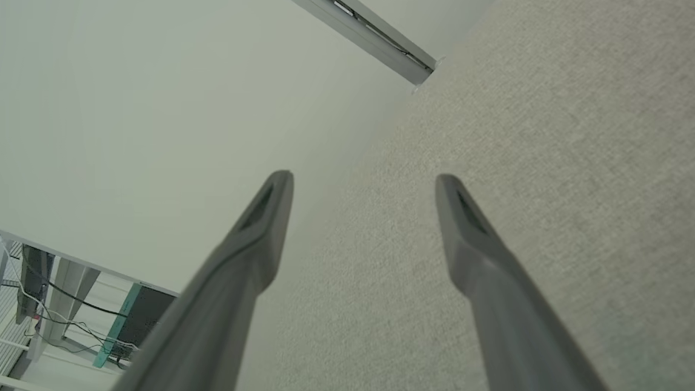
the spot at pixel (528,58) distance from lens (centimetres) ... 23
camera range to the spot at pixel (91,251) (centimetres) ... 106
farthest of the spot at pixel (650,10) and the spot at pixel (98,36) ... spot at pixel (98,36)
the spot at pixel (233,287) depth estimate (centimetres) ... 7
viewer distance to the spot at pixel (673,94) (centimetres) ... 14
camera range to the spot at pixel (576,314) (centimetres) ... 15
